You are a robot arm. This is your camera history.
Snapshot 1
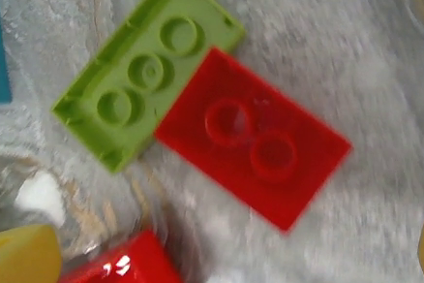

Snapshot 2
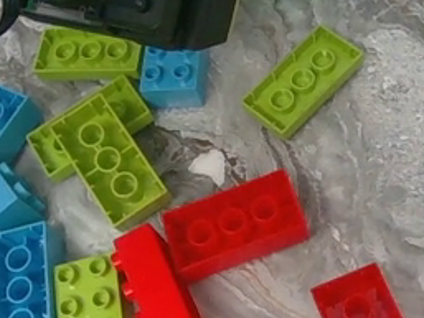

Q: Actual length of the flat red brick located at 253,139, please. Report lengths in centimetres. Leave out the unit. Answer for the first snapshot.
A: 5
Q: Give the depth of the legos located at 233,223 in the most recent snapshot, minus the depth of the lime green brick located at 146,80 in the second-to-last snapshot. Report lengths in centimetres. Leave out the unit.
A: 18
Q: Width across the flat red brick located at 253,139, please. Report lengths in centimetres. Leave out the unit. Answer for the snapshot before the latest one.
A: 3
